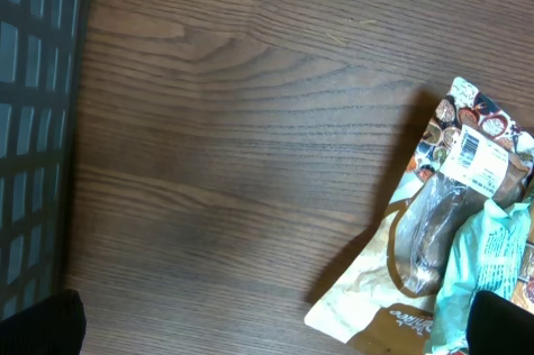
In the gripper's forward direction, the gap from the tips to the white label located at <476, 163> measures 0.18m.
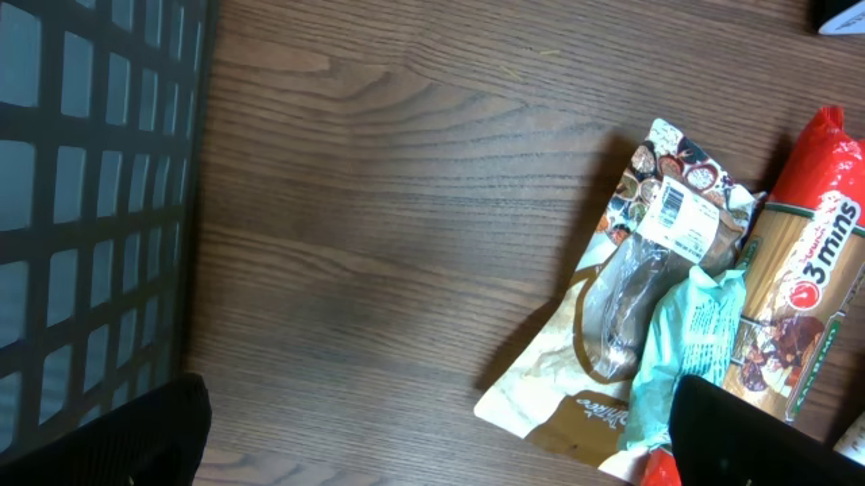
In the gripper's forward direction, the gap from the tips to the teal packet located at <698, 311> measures 0.15m.
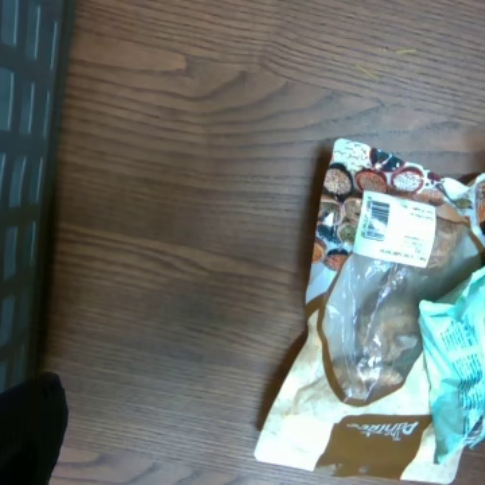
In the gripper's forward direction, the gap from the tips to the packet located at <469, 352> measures 0.15m.
